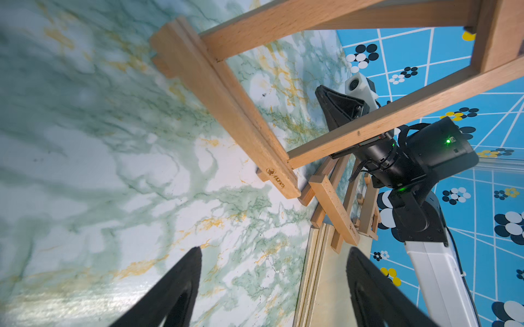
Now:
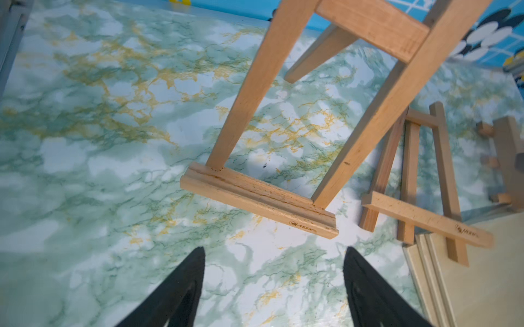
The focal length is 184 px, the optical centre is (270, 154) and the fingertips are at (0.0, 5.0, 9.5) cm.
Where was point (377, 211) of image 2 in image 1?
[315, 192]
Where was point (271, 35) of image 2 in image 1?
out of view
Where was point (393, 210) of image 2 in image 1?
[330, 196]
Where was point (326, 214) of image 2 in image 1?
[293, 174]
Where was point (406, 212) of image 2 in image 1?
[334, 201]
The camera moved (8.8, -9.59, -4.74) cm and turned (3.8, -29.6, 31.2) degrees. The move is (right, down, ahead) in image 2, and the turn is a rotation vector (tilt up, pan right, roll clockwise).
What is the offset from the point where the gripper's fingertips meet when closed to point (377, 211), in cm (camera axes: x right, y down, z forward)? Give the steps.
In image 1: (315, 192)
Lens distortion: small
Without the rotation = (315, 192) rotated by (-3.8, 29.6, -31.2) degrees = (465, 148)
Disparity in x = 465 - 377 = 88 px
Pixels from centre = 465 - 270 = 195 px
Depth = (focal length * move right - pixels from centre * move ahead) / disparity = (184 * 8.8 - 195 * (-4.74)) / 88 = (1619.2 - (-924.3)) / 88 = 2543.5 / 88 = 28.9 cm
Right of the camera ≈ 16.7 cm
Down from the camera ≈ 8.5 cm
Offset = (right, down, depth) - fingertips = (16.7, 8.5, 28.9) - (0.0, 5.0, 9.5) = (16.7, 3.5, 19.4) cm
If I closed now, would that point be between the fingertips? no
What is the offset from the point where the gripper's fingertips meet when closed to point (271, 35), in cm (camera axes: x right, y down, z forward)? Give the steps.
In image 1: out of view, so can't triangulate
Depth ≈ 12.7 cm
Right of the camera ≈ 0.0 cm
Down from the camera ≈ -7.7 cm
Offset = (right, down, depth) - fingertips = (0.0, -7.7, 12.7) - (0.0, 5.0, 9.5) = (0.0, -12.7, 3.2) cm
If I closed now, would that point be between the fingertips? no
